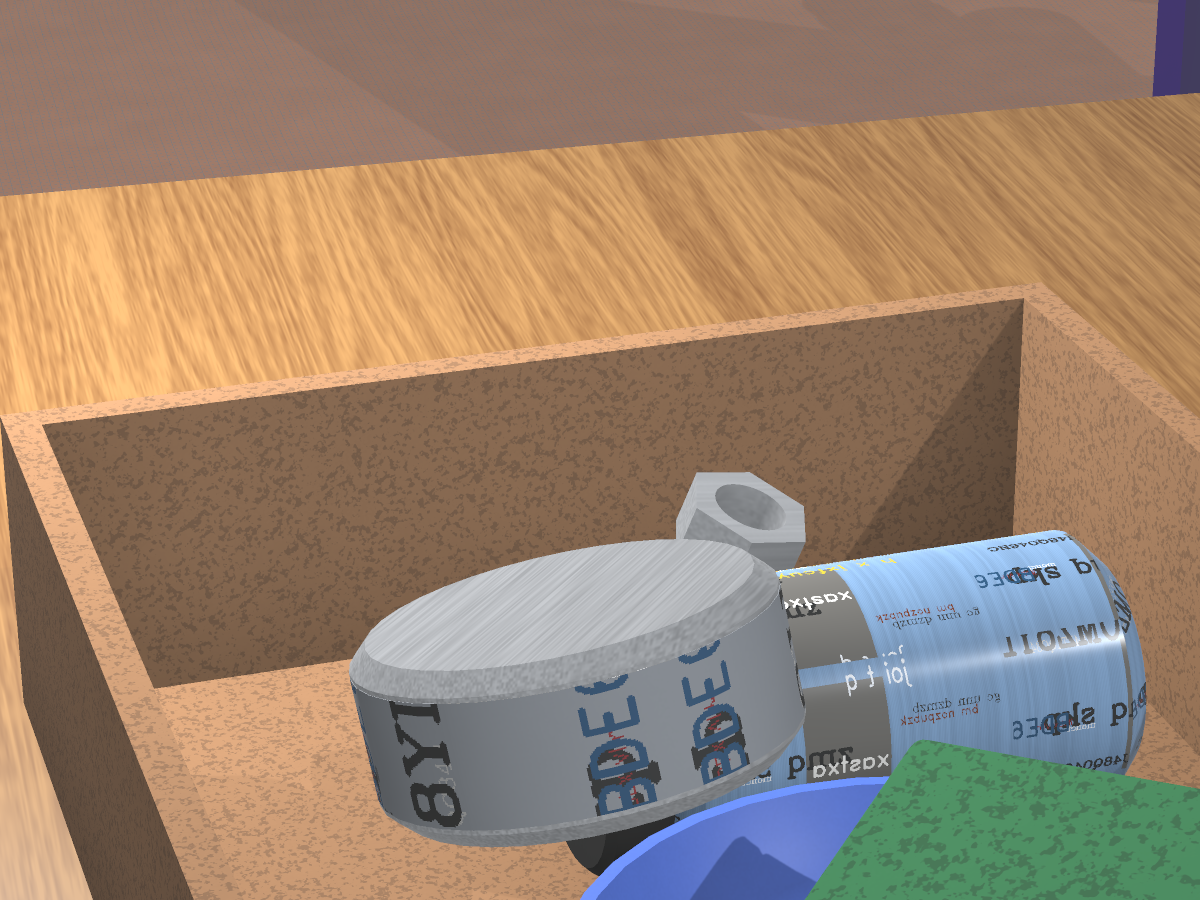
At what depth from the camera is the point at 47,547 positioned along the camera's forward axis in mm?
758

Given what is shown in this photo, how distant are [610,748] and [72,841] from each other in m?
0.185

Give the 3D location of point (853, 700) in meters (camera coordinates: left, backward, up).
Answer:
(-0.053, -0.740, -0.052)

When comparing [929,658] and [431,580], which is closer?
[929,658]

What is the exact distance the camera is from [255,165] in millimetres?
3119

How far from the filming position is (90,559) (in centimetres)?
74.4

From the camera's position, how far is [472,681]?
2.129 feet

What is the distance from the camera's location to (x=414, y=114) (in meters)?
3.241

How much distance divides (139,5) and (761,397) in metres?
2.766

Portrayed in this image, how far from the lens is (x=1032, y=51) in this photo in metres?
3.398

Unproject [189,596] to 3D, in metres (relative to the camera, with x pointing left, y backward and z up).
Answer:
(0.097, -0.836, -0.035)

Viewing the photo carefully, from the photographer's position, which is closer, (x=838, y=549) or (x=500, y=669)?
(x=500, y=669)

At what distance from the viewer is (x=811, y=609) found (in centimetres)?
74.8

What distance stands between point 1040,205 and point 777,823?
459 millimetres

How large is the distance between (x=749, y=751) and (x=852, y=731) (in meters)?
0.084

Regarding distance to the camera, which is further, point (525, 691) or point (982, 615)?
point (982, 615)

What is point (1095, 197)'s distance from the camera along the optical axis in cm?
115.7
